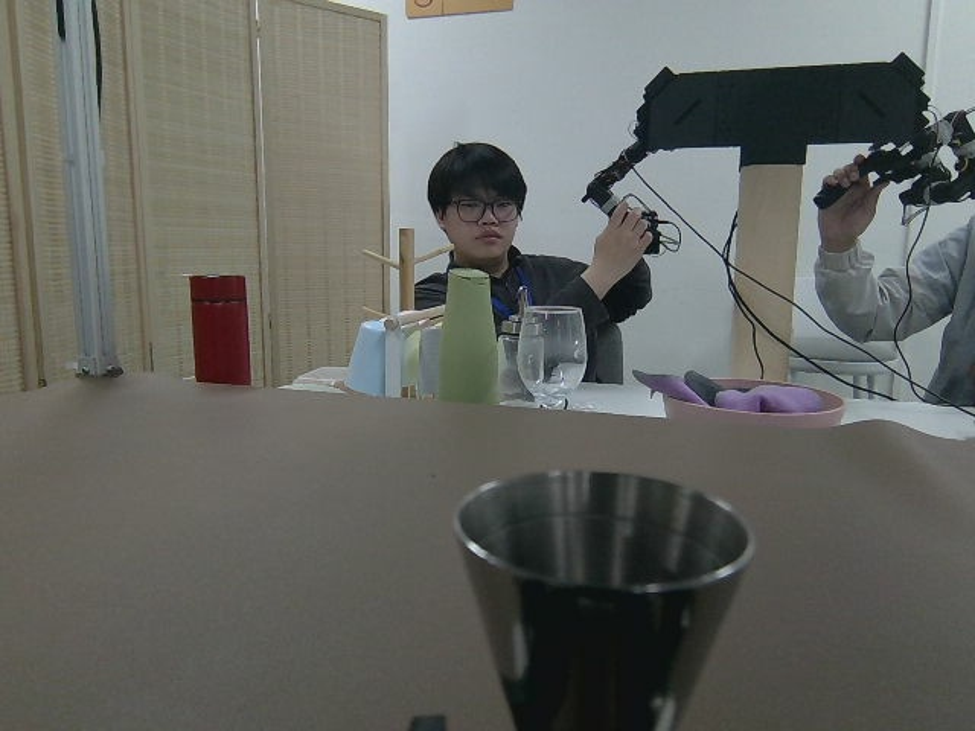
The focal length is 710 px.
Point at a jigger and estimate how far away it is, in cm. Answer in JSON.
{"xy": [597, 643], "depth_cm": 9.7}
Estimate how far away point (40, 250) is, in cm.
131.4
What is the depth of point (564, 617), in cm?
9.7
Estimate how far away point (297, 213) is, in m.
2.002
